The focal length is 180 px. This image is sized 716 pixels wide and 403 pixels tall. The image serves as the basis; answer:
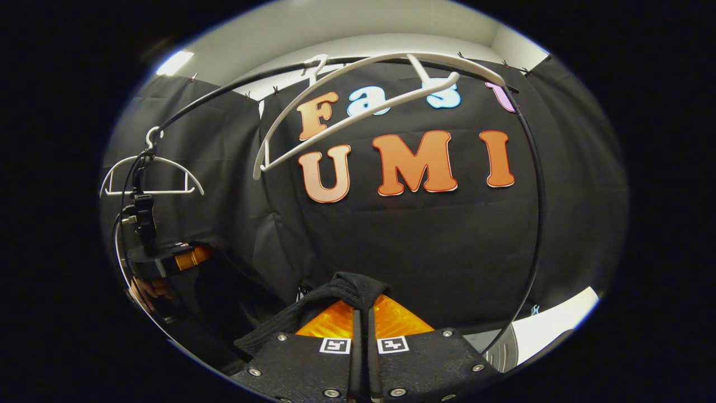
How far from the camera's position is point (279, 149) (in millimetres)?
1049

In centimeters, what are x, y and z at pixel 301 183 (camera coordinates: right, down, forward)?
(-34.1, -15.1, 102.7)

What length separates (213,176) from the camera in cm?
78.4

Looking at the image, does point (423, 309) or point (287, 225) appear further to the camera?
point (287, 225)

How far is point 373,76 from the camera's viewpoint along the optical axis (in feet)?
2.57

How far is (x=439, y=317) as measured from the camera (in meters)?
0.80

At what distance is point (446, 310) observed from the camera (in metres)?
0.78

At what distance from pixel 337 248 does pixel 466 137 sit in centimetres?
93.4

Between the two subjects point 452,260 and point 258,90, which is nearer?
point 452,260

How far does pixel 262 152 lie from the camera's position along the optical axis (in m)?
0.30

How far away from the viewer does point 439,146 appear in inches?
28.76

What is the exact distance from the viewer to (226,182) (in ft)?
2.67

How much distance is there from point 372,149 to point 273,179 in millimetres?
639

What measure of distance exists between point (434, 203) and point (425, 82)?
28.50 inches

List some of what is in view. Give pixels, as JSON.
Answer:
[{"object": "light", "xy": [172, 61]}, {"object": "white ceiling", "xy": [347, 28]}]

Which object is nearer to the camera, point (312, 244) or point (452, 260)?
point (452, 260)

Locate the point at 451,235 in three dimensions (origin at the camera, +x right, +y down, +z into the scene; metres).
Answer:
(0.432, 0.157, 0.749)

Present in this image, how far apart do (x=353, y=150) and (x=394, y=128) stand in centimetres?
24.3
